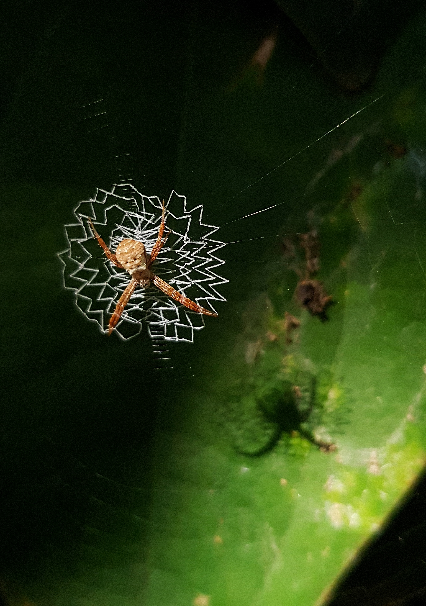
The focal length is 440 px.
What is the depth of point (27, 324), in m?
0.060
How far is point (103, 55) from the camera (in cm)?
5.7
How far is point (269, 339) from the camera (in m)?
0.060
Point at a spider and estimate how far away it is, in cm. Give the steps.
Position in the image: (142, 271)
Opposite edges: (89, 218), (213, 316)
Apparent size = sqrt((213 - 89)**2 + (316 - 218)**2) = 158 px
True size ~ 2.4 cm
Depth = focal length * true size / apparent size = 440 * 2.4 / 158 = 6.7 cm
